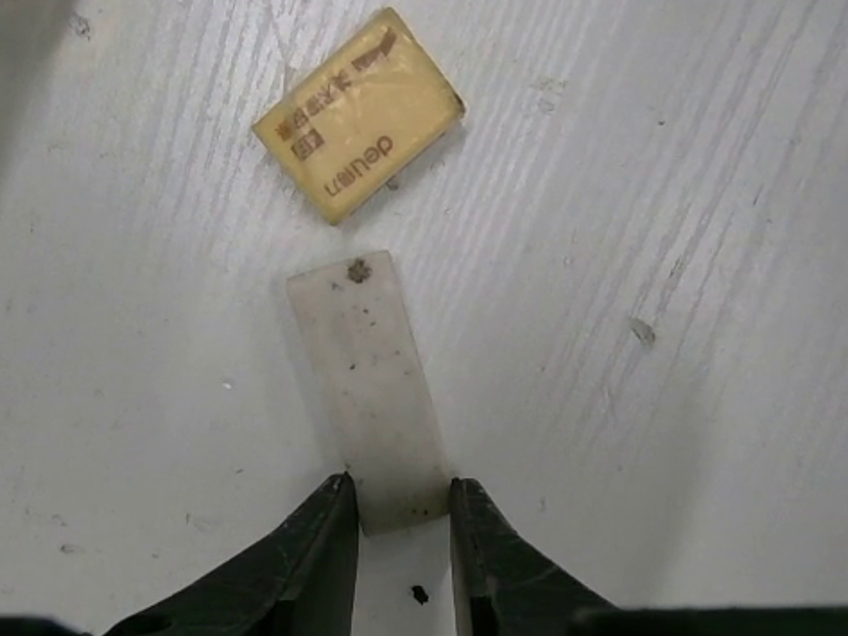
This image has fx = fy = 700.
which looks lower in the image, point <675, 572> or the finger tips Point <675, 572>.
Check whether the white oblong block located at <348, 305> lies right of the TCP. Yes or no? No.
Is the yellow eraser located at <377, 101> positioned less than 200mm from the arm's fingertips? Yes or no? Yes.
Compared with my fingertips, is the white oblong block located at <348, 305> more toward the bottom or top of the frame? Top.
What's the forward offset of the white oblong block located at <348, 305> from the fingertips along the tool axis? 0.026m.
